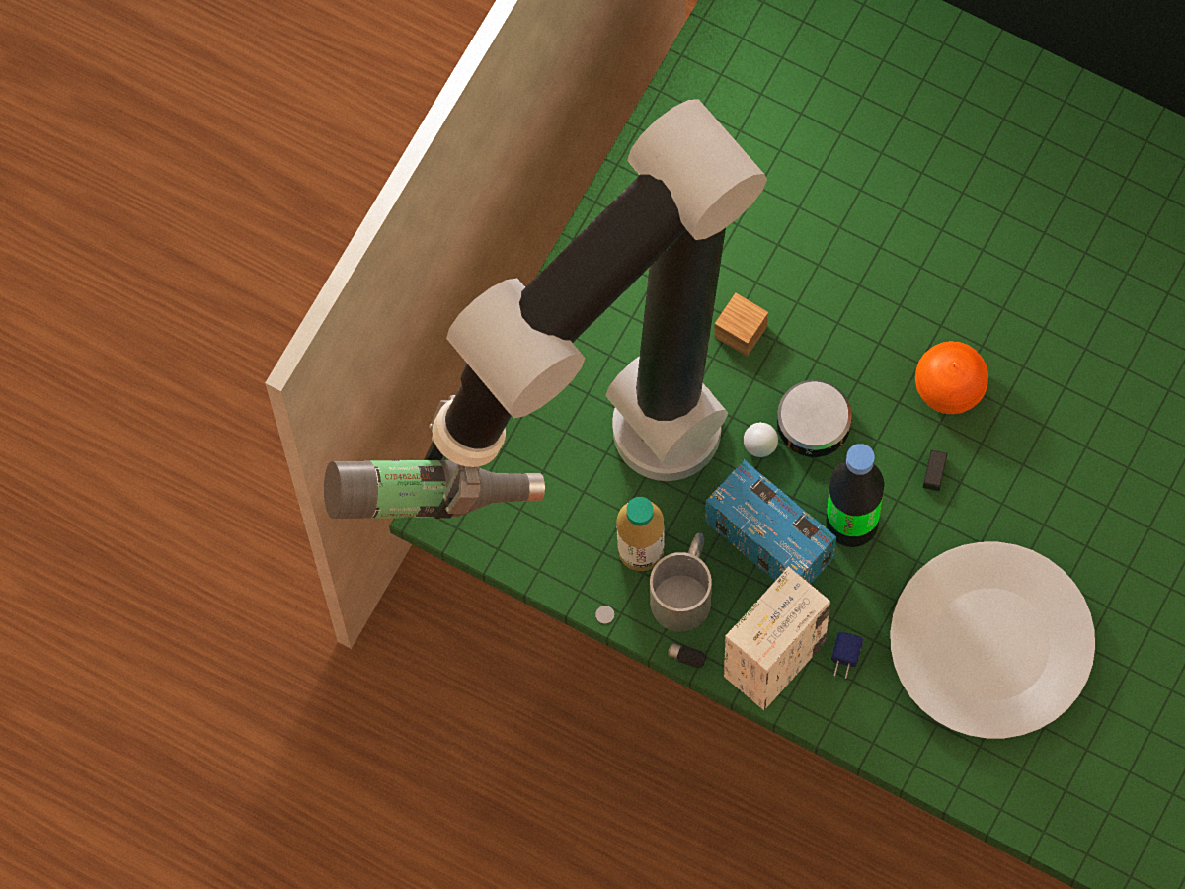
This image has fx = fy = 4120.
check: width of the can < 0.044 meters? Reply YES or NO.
NO
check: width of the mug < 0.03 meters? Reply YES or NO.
NO
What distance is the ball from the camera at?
4.70 meters
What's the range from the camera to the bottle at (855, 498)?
4.55 meters
